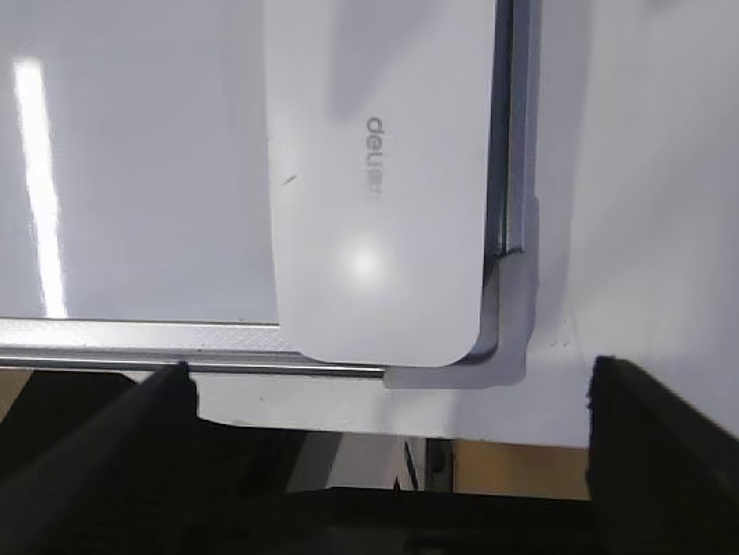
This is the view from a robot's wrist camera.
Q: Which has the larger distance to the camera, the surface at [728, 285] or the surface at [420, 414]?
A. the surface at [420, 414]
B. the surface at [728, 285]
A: A.
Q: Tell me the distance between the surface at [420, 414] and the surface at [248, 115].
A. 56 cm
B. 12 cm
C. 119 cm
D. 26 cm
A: B.
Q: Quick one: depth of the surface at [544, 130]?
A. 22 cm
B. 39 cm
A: A.
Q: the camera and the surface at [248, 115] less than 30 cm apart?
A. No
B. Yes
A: B.
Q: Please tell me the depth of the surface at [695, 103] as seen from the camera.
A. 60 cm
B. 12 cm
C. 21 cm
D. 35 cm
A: C.
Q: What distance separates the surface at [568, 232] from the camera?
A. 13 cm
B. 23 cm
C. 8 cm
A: B.
